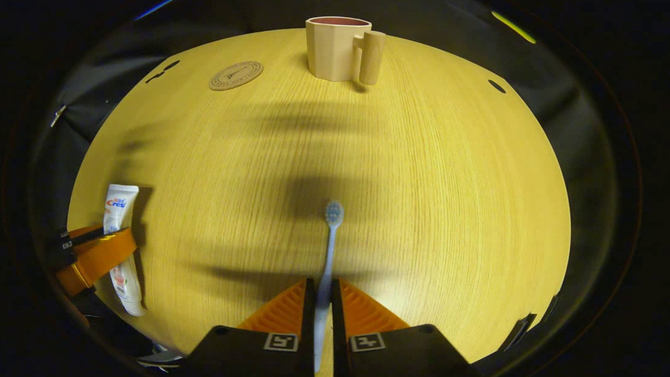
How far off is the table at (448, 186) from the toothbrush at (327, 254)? Straight line: 12.6 centimeters.
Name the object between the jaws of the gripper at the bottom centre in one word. Toothbrush
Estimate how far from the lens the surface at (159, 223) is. Looks like 13.2 centimeters.
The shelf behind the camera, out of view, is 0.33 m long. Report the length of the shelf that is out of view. The shelf is 0.33 m long.
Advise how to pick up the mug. Grasp it by the handle.
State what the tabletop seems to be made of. The tabletop seems to be made of wood or a wood-look laminate.
